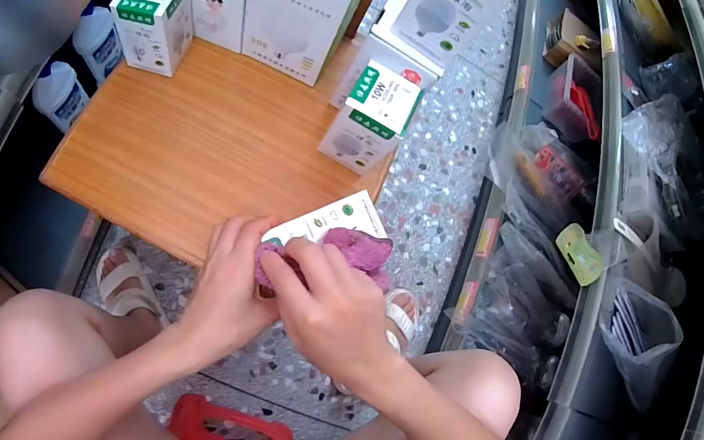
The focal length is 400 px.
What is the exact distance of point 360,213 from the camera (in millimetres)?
382

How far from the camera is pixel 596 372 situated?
1.663ft

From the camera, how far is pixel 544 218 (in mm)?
888

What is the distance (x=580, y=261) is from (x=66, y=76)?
0.87 meters

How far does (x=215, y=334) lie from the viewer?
11.69 inches

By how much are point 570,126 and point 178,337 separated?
1046mm

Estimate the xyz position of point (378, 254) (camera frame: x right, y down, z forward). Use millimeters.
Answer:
(24, 31, 364)

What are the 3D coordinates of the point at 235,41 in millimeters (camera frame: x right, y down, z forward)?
(-131, -214, 425)

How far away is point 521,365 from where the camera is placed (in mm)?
723

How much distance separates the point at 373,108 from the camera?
34.9 cm

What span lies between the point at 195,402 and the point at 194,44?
0.64m

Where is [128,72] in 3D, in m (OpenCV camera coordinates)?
(-0.259, -0.185, 0.401)

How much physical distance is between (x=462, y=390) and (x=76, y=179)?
489 millimetres

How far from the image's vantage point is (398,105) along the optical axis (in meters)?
0.36

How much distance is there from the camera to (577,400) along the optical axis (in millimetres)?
485

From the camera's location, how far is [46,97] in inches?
17.65
